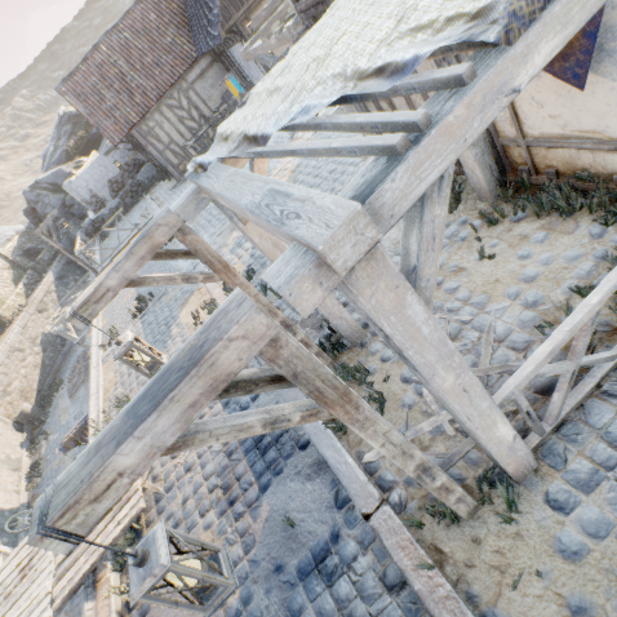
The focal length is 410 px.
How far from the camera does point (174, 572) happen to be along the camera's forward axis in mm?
2044

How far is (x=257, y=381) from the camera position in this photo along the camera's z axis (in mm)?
2115

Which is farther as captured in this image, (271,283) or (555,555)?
(555,555)

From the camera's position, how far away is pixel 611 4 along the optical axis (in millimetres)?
3406

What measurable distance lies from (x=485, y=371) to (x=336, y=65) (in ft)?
10.3

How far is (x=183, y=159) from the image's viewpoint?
66.7ft

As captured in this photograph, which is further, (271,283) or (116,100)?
(116,100)

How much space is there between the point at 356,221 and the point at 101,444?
1585mm

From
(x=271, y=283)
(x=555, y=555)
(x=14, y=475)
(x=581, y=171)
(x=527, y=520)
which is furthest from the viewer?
(x=14, y=475)

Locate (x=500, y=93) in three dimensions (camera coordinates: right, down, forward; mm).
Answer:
(864, -959, 1941)

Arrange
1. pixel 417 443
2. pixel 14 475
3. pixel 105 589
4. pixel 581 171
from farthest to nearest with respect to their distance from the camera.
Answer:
pixel 14 475
pixel 105 589
pixel 581 171
pixel 417 443

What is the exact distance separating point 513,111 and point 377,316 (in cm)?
412

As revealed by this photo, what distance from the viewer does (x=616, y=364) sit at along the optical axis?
356cm

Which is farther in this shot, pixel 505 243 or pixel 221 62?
pixel 221 62

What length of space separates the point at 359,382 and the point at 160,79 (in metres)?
19.2

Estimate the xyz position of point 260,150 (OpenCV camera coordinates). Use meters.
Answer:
(-0.36, -1.17, 3.17)

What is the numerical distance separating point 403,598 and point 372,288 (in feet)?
9.87

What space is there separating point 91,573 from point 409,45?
787 cm

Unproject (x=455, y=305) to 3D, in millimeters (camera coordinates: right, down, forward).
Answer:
(1814, -21, 5139)

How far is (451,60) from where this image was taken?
4.83 meters

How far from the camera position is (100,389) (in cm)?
1058

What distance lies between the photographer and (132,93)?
1921cm

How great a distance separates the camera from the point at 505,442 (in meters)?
3.10
